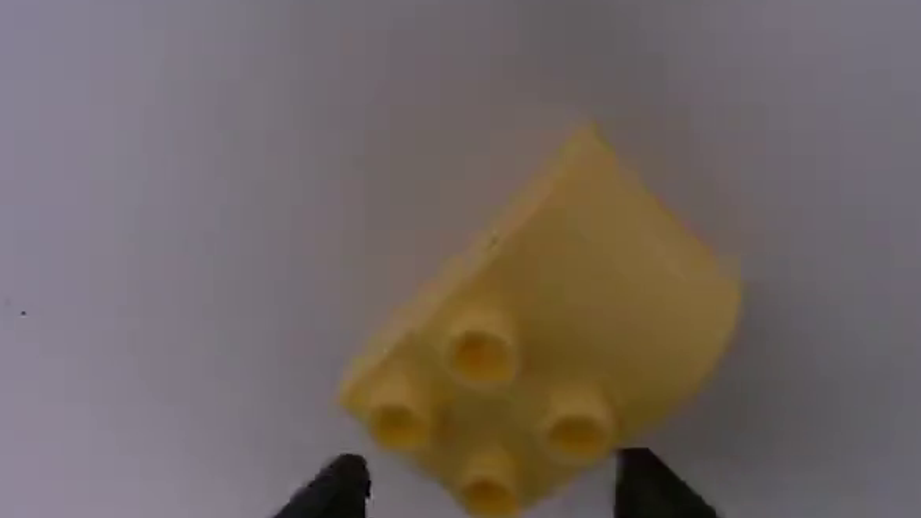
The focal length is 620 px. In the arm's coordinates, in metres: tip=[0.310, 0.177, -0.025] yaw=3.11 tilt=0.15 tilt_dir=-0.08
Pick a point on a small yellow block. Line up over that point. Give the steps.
Small yellow block: pixel (586, 313)
Where the gripper would land: (496, 487)
Offset right in the image ≈ 0.012 m
Offset up in the image ≈ 0.034 m
Image right, in the arm's axes = (cos(yaw), sin(yaw)) = (cos(3.11), sin(3.11)) = (-1.000, 0.032)
Image up, in the arm's axes = (-sin(yaw), cos(yaw)) = (-0.032, -1.000)
Move = offset right × image right + offset up × image up = 0.012 × (-1.000, 0.032) + 0.034 × (-0.032, -1.000) = (-0.013, -0.034) m
Target = tip + move = (0.310, 0.177) + (-0.013, -0.034) = (0.297, 0.143) m
Length of the move = √((-0.013)² + (-0.034)²) = 0.036 m
Lined up already (within 0.02 m)? 0.036 ≥ 0.02, so no
